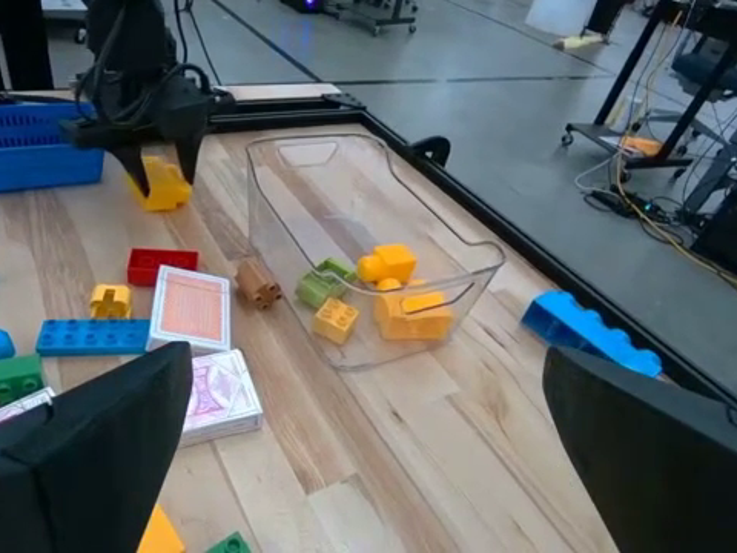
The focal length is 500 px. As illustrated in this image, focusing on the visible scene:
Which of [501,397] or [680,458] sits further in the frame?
[501,397]

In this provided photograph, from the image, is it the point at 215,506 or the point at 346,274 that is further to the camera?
the point at 346,274

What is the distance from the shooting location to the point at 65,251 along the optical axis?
0.475m

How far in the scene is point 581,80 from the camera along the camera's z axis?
16.452ft

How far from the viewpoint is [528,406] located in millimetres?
467

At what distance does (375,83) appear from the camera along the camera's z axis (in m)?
3.775

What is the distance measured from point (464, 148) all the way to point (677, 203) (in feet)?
4.389

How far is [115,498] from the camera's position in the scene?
74 mm

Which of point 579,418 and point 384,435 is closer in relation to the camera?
point 579,418

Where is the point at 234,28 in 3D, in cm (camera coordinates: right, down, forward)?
(-116.0, -213.8, 421.5)

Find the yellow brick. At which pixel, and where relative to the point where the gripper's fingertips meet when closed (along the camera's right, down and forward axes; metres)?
(160, 183), offset (-0.239, -0.125, 0.445)

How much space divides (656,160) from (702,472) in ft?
12.274

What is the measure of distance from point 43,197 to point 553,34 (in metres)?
6.322

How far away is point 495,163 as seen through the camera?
320.4 cm

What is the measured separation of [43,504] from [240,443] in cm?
33.0

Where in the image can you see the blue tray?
(16, 146)

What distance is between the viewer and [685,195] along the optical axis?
10.874ft

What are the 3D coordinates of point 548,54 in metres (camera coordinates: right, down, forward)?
(1.833, -2.270, 5.277)

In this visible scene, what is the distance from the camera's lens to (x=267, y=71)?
11.646 ft
